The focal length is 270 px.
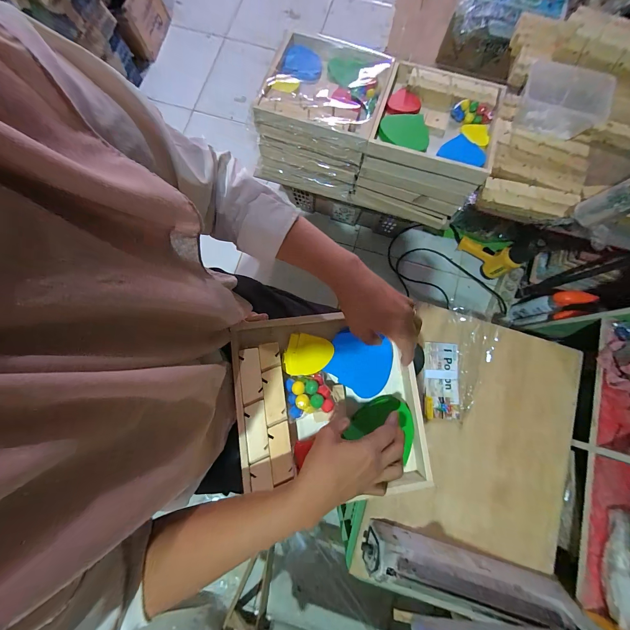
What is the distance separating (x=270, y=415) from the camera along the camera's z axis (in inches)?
15.34

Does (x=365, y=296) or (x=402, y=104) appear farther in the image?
(x=402, y=104)

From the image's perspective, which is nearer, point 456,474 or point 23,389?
point 23,389

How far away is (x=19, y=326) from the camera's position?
0.132 metres

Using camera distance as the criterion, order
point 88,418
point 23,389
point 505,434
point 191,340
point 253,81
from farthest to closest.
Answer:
1. point 253,81
2. point 505,434
3. point 191,340
4. point 88,418
5. point 23,389

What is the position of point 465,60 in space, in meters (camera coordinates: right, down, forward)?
(0.637, -1.080, 1.147)

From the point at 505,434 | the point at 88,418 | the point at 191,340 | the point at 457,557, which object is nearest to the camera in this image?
the point at 88,418

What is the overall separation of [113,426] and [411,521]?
25.12 inches

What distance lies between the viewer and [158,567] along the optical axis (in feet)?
0.859

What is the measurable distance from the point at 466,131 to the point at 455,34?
86.2 cm

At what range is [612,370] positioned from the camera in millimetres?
575

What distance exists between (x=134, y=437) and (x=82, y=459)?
3.7 centimetres

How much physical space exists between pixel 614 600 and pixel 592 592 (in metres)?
0.028

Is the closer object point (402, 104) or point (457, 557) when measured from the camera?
point (457, 557)

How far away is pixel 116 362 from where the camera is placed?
0.183 metres

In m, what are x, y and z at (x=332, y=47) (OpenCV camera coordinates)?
(0.044, -0.660, 0.667)

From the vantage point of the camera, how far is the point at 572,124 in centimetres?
60.2

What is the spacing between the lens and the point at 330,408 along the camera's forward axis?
404 millimetres

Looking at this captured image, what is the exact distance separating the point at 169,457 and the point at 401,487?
1.058ft

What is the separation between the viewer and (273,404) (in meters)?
0.392

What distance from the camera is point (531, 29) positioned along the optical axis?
0.688 metres

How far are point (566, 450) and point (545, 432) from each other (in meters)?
0.055

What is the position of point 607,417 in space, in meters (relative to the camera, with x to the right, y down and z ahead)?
(0.621, 0.217, 0.575)
